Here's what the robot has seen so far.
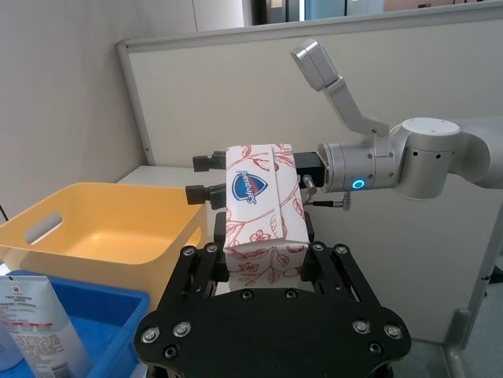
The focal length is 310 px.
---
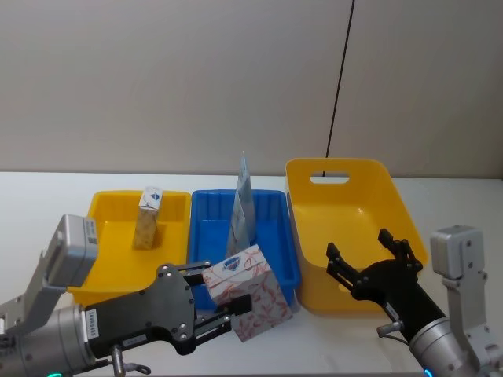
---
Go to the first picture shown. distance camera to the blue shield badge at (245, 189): 153 mm
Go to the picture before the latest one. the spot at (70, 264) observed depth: 407 mm
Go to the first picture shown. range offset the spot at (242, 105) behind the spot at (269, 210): 660 mm
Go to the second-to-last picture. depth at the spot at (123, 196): 537 mm
